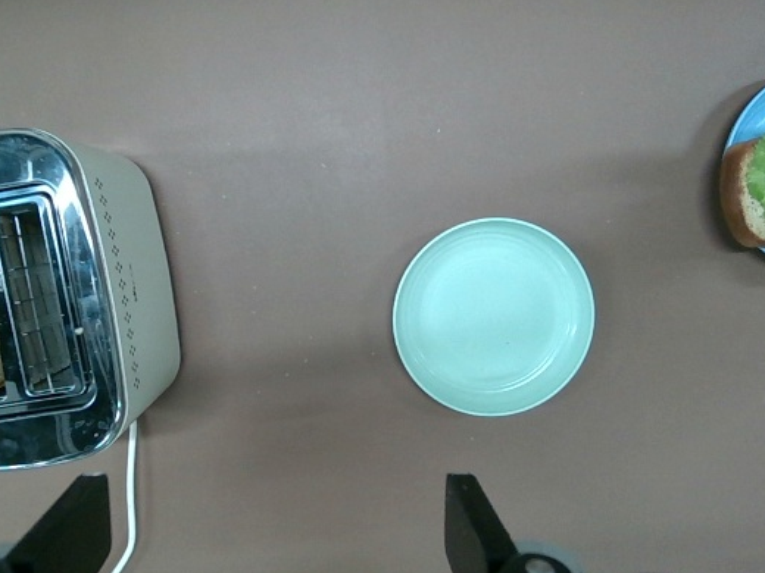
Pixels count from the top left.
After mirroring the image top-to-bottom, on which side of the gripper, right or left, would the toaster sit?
left
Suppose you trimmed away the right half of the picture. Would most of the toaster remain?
yes
